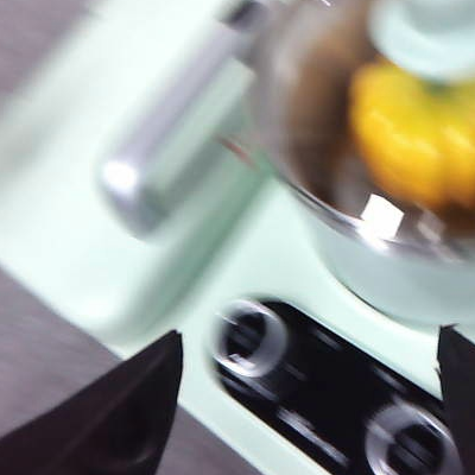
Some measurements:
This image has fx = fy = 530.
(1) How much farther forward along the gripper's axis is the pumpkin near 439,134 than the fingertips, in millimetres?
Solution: About 130 mm, forward only.
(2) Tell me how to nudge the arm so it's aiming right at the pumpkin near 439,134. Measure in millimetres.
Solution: Roughly 58 mm right and 21 mm up.
